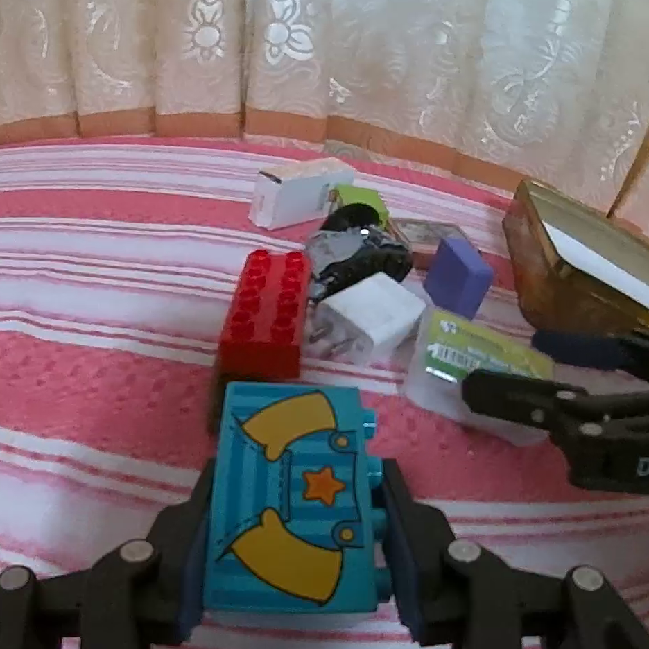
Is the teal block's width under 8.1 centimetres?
Yes

